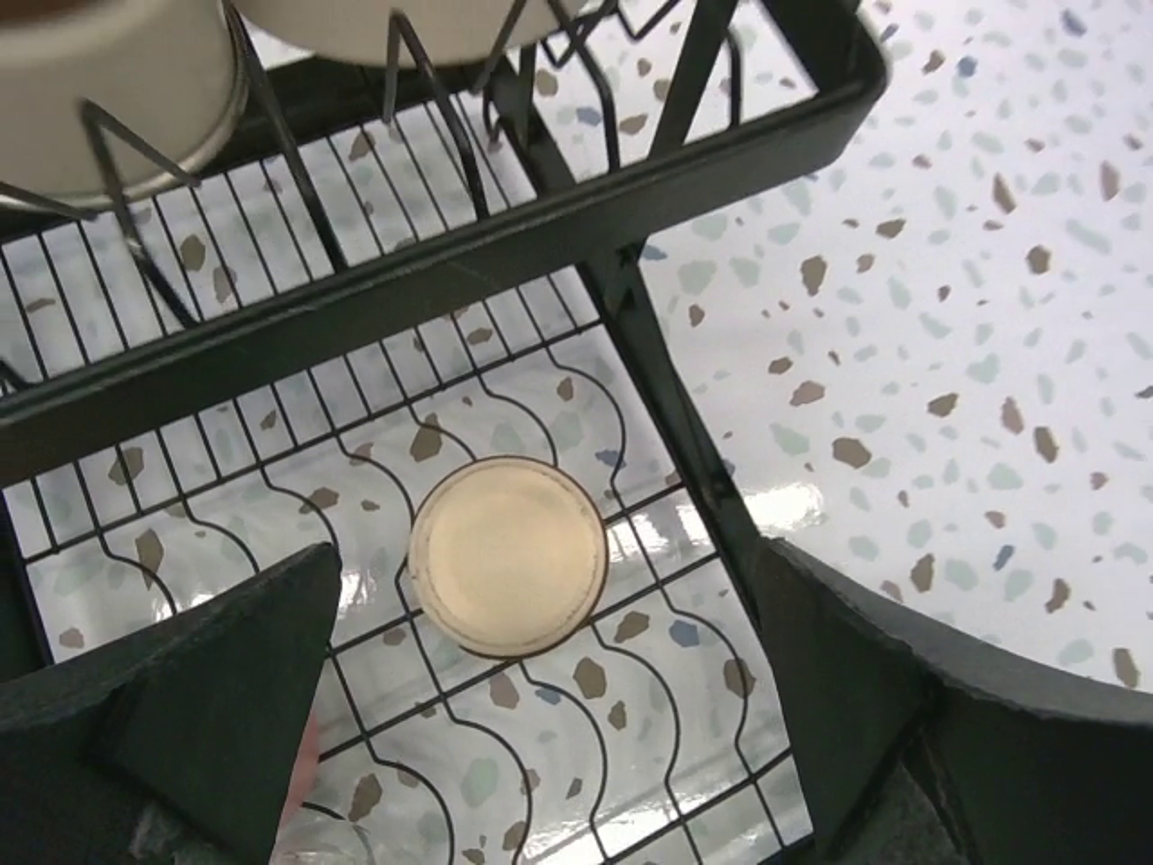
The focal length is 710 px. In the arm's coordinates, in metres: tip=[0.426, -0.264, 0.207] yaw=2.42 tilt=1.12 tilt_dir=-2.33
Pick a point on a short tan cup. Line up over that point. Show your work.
Short tan cup: at (507, 555)
Where the gripper would land: (538, 583)
Error right in the image ≈ -0.010 m
Error up in the image ≈ 0.008 m
Image right, in the arm's axes = (cos(yaw), sin(yaw)) = (cos(2.42), sin(2.42)) = (-0.751, 0.661)
Image up, in the arm's axes = (-sin(yaw), cos(yaw)) = (-0.661, -0.751)
Move = error right * image right + error up * image up = -0.010 * (-0.751, 0.661) + 0.008 * (-0.661, -0.751) = (0.002, -0.013) m
Target = tip + move = (0.426, -0.264) + (0.002, -0.013) = (0.428, -0.277) m
Length of the move = sqrt(0.002^2 + (-0.013)^2) = 0.013 m
Lined up before the move (within 0.02 m)? 0.013 < 0.02, so yes
